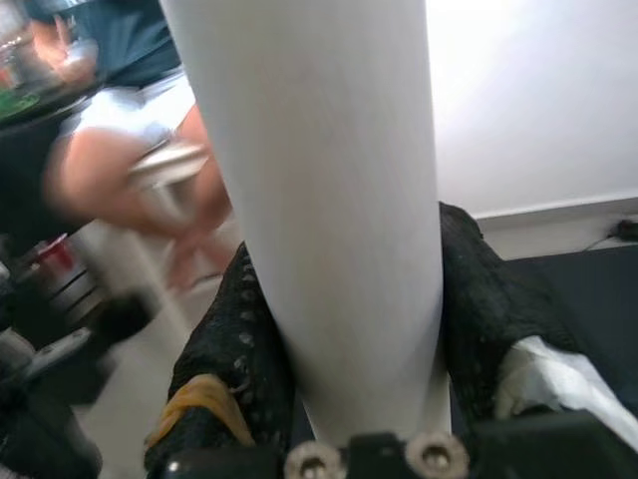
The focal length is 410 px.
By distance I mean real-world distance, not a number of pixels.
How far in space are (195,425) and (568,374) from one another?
0.200 ft

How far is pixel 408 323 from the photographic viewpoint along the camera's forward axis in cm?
6.3

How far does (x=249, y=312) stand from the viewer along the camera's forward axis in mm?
64

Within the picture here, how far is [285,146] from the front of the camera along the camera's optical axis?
6.0cm

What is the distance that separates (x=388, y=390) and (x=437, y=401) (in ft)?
0.049

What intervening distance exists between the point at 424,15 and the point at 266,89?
0.091 feet

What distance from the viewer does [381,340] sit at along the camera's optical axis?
62mm

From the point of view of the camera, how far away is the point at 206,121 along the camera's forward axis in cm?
6.5

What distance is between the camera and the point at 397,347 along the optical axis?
64mm

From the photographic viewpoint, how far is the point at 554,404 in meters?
0.065

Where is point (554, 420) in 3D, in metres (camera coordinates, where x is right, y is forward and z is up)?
(0.035, 0.061, -0.028)

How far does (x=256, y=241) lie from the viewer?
0.059 metres

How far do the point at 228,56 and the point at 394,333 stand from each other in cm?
4.9

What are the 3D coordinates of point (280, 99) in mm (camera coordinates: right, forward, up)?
(-6, 61, 20)

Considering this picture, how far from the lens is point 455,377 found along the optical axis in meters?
0.069

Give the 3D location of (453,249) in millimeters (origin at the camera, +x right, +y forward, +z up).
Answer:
(23, 71, -3)

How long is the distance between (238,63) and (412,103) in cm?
2.7
